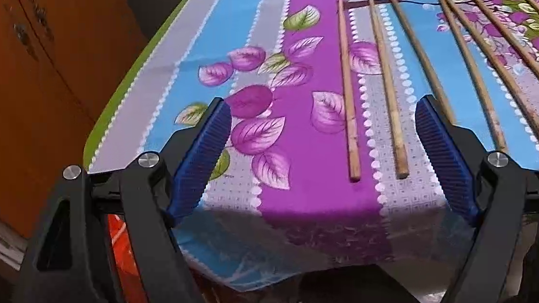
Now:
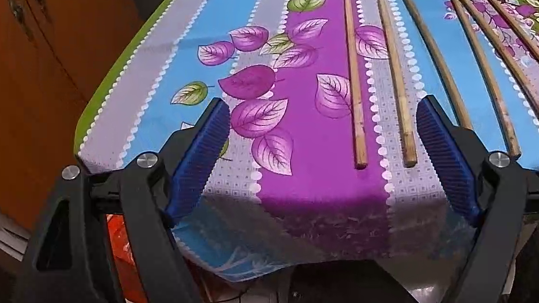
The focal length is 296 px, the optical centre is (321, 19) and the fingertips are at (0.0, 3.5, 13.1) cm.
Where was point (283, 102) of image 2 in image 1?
[280, 119]
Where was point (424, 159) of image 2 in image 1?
[416, 170]
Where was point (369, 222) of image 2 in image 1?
[365, 232]
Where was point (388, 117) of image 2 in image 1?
[381, 132]
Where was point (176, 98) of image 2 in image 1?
[179, 118]
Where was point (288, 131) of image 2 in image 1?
[285, 148]
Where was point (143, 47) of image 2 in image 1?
[146, 68]
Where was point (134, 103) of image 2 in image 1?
[139, 123]
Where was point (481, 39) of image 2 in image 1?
[473, 50]
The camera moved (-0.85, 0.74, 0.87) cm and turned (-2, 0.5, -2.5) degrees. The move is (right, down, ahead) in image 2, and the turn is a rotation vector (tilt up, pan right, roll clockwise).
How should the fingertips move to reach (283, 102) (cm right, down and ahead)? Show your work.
Same point in image 1: (280, 119)
Lens distortion: small
Corrected for the turn = (280, 119) rotated by (2, -0.5, 2.5) degrees = (274, 106)
Shift in x = 274 - 283 = -9 px, too small to triangulate
Depth by eye ~ 21.6 cm
Right of the camera ~ -2.9 cm
Down from the camera ~ 6.2 cm
Offset = (right, down, depth) - fingertips = (-2.9, 6.2, 21.6) - (0.0, 3.5, 13.1) = (-2.9, 2.7, 8.5) cm
Would the fingertips close on that exact spot? no
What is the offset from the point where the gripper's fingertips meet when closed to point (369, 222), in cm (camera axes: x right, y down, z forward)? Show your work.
Same point in image 1: (365, 232)
Lens distortion: too large to triangulate
Depth by eye ~ 14.7 cm
Right of the camera ~ 2.9 cm
Down from the camera ~ 12.4 cm
Offset = (right, down, depth) - fingertips = (2.9, 12.4, 14.7) - (0.0, 3.5, 13.1) = (2.9, 8.9, 1.6) cm
Would the fingertips close on that exact spot? no
